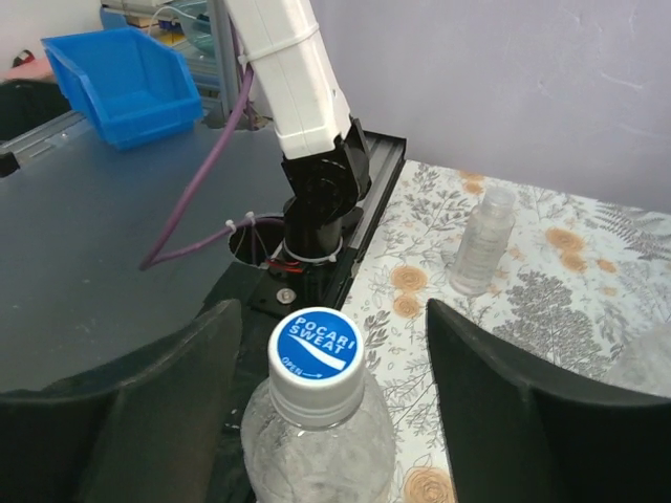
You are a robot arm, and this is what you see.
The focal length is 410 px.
**To grasp the bottle at (490, 224), what opening width is needed? [centimetres] Number only.**
4

